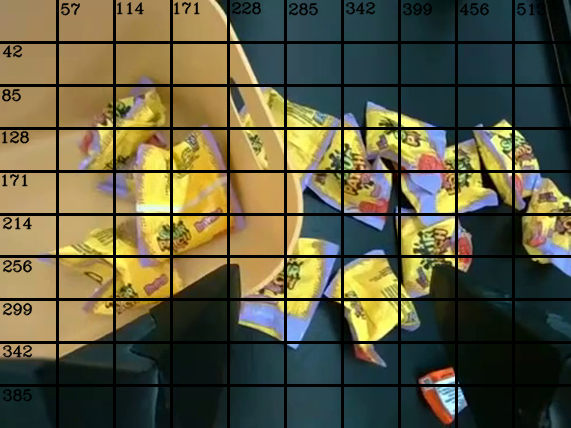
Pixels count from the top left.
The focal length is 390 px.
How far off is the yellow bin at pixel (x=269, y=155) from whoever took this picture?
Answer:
20.9 centimeters.
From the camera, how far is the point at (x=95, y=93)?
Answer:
Roughly 27.3 centimeters from the viewpoint.
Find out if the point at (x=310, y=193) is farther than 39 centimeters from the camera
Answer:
no
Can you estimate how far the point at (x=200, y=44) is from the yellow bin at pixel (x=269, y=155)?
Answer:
roughly 8.4 centimeters
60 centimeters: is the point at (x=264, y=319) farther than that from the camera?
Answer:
no
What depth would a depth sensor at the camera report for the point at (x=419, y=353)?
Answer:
Around 29.8 centimeters.
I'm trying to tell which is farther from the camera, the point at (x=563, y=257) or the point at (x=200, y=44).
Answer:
The point at (x=563, y=257), by depth.
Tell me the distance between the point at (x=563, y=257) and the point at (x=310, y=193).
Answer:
22.3 centimeters
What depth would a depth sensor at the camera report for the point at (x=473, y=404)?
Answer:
The camera is 8.3 centimeters from the point at (x=473, y=404).
